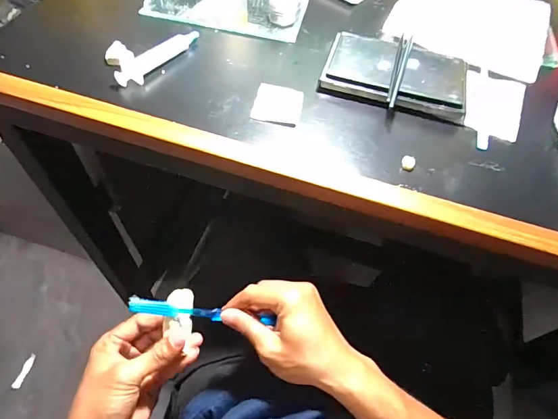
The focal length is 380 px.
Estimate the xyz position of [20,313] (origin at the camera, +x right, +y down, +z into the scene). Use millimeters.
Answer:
(-719, 289, 1047)

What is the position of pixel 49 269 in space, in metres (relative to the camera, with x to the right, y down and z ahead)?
(-0.674, 0.176, 1.106)

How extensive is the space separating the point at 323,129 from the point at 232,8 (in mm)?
231

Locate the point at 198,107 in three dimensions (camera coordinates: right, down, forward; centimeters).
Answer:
(-8.2, -10.4, 38.3)

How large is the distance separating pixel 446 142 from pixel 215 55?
271mm

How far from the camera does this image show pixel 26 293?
3.517ft

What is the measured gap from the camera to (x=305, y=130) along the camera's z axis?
1.246 ft

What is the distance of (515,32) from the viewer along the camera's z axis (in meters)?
0.48

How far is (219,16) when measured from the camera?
47.5 centimetres

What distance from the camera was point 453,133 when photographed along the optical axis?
0.39 meters

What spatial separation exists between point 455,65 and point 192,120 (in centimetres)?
29.2

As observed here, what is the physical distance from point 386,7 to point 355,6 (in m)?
0.04

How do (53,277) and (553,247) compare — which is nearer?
(553,247)

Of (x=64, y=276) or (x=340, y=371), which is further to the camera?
(x=64, y=276)

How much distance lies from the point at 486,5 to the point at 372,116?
28.1cm

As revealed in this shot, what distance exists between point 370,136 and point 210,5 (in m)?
0.28

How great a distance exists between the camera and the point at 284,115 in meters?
0.38

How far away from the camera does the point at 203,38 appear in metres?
0.45

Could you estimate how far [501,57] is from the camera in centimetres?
46.2

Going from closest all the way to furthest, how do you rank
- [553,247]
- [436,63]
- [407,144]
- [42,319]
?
[553,247] < [407,144] < [436,63] < [42,319]

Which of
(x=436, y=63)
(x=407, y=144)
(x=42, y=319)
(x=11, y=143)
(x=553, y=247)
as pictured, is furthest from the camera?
(x=42, y=319)

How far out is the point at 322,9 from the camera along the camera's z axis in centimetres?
50.3
